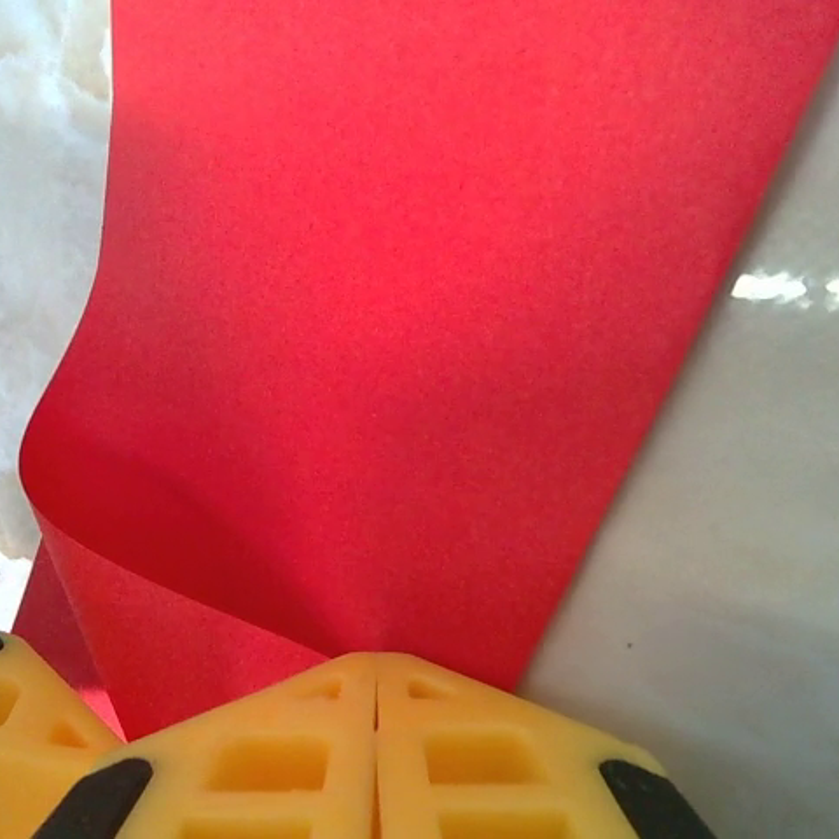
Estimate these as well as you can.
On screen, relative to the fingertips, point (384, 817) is lower.
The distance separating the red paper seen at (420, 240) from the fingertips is 5.9 centimetres.
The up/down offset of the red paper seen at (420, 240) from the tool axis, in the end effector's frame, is 5.8 centimetres up.
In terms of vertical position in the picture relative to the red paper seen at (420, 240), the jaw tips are further down.
